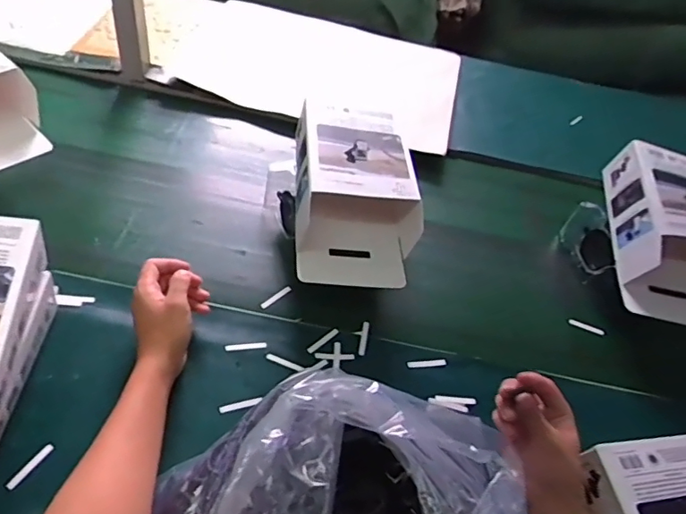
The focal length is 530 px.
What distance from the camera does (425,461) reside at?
0.48 meters

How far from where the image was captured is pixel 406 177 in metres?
0.65

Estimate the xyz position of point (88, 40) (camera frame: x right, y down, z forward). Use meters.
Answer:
(-0.459, -0.389, 0.939)

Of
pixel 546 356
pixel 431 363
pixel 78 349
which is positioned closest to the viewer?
pixel 78 349

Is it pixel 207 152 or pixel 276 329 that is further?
pixel 207 152

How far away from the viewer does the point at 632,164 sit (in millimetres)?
750

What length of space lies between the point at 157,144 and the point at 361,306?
417mm

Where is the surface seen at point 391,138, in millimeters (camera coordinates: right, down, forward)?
(63, -156, 699)

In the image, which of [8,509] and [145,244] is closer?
[8,509]

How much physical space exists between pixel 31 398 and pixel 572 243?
72.4 cm

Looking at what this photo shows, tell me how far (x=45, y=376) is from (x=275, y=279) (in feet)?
0.93

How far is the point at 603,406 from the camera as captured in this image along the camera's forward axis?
0.64 m

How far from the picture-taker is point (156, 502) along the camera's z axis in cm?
46.8

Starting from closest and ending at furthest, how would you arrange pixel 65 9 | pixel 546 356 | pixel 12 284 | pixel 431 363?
pixel 12 284 < pixel 431 363 < pixel 546 356 < pixel 65 9

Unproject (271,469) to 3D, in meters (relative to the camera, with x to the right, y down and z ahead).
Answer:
(-0.058, 0.172, 0.428)

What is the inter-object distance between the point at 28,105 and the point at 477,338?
65.9 centimetres

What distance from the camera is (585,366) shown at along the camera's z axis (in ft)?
2.27

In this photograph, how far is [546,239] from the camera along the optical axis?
0.82 meters

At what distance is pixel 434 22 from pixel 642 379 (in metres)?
1.33

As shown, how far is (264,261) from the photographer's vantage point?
0.70m

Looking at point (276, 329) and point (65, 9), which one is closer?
point (276, 329)

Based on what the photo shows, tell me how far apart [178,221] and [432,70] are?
617 millimetres

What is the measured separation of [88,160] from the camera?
0.74 metres
